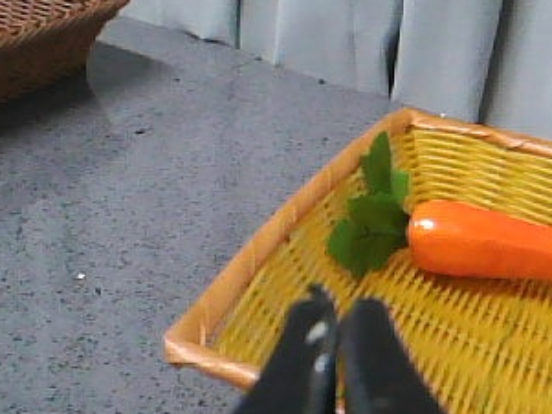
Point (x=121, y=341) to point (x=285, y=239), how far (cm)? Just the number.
9.5
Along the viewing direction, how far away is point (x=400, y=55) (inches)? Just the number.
28.5
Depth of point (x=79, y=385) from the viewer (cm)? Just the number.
42.3
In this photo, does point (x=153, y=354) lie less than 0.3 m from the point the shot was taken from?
No
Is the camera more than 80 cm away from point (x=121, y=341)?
No
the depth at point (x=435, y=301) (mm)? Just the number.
487
